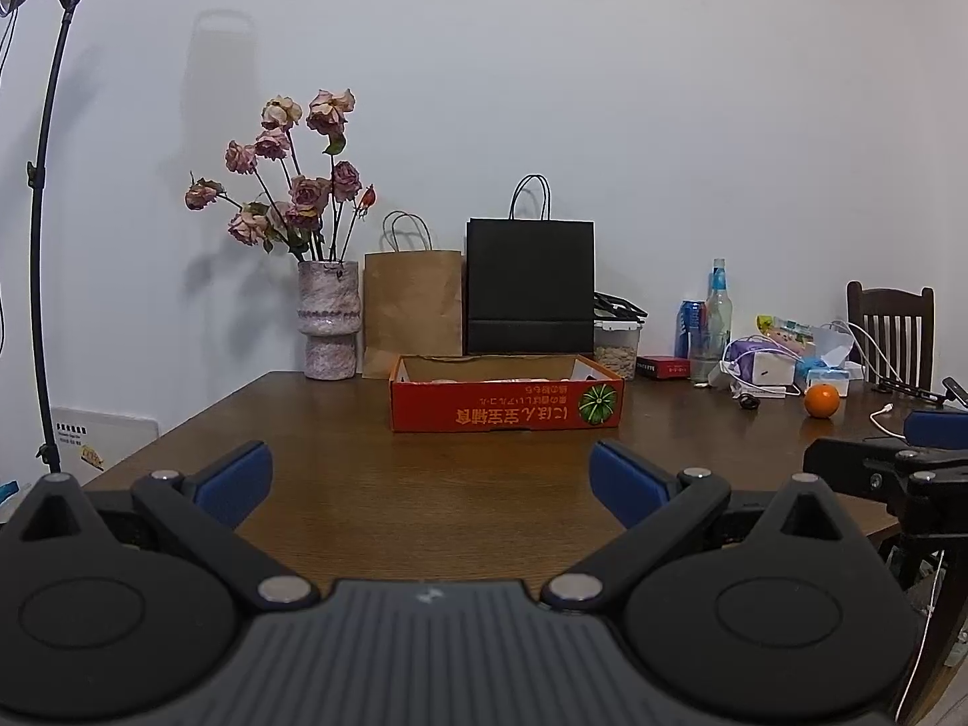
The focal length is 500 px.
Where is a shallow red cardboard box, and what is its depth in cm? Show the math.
Pixel: (473, 393)
Edges: (390, 394), (622, 392)
Apparent size = √((622 − 390)² + (394 − 392)²) = 232 px
Real size ≈ 32.6 cm
Depth = focal length × real size / apparent size = 500 × 32.6 / 232 = 70.3 cm
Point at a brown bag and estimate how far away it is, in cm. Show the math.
Pixel: (410, 287)
Edges: (363, 295), (461, 295)
Apparent size = 461 − 363 = 98 px
Real size ≈ 20.7 cm
Depth = focal length × real size / apparent size = 500 × 20.7 / 98 = 105.6 cm
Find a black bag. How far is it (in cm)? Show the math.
Pixel: (529, 272)
Edges: (465, 264), (593, 264)
Apparent size = 593 − 465 = 128 px
Real size ≈ 25.7 cm
Depth = focal length × real size / apparent size = 500 × 25.7 / 128 = 100.4 cm
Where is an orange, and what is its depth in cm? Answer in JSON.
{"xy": [821, 399], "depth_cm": 61.7}
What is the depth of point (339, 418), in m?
0.736
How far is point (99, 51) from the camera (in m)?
1.049
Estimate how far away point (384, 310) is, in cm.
103.7
